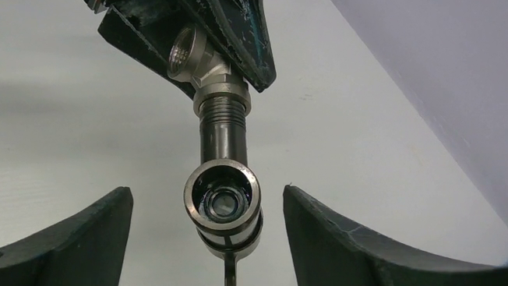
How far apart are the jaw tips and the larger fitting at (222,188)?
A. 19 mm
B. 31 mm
B. 31 mm
